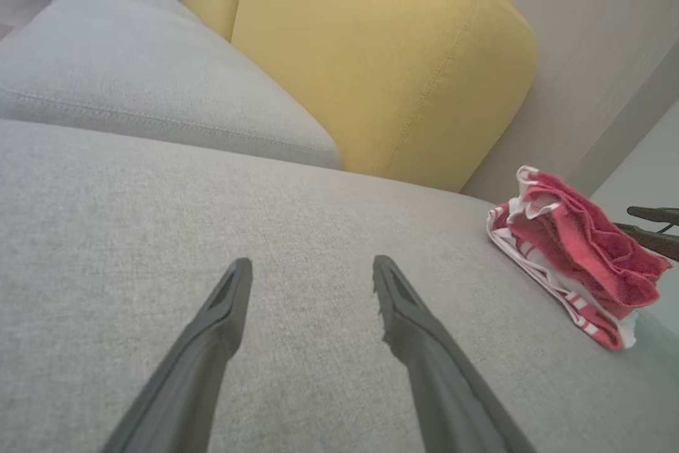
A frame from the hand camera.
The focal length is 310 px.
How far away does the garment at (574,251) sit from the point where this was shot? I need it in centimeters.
I'd estimate 25.7cm.
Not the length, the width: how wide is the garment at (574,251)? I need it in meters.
It's about 0.083m across.
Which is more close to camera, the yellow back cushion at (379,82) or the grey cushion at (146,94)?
That would be the grey cushion.
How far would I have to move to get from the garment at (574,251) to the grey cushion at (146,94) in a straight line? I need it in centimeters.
Somewhere around 52.0cm.
